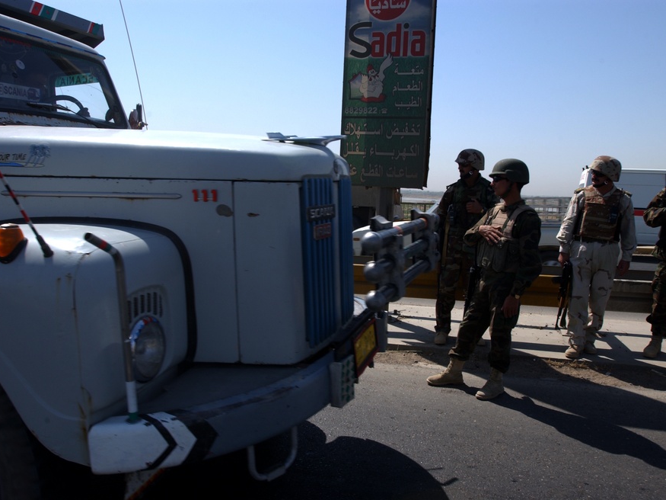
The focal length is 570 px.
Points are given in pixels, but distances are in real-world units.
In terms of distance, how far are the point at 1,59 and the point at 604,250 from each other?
197 inches

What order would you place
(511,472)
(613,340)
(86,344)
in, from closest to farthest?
(86,344)
(511,472)
(613,340)

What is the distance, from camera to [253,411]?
2260 mm

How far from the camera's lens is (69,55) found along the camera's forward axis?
4.21 m

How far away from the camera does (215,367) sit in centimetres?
259

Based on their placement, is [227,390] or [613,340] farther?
[613,340]

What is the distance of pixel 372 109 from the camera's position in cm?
685

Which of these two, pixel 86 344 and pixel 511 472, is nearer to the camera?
pixel 86 344

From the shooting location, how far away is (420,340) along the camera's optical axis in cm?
589

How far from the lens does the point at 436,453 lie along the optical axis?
3.54 metres

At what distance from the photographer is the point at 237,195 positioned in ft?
8.20

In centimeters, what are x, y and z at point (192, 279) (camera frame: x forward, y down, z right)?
(255, 13, -62)

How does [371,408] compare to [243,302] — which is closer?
[243,302]

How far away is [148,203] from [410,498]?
79.4 inches

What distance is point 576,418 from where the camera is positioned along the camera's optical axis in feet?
13.5

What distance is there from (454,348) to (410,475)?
1542 mm

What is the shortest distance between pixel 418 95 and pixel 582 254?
265 cm

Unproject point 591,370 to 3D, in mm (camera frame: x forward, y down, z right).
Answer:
(5115, 1091, 2335)

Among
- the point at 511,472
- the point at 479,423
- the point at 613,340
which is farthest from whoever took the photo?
the point at 613,340

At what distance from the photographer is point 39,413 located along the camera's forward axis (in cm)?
210

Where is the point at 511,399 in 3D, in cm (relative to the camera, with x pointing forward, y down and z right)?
(446, 117, 141)

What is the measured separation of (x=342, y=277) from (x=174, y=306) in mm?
948

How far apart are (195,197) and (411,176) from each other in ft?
15.4
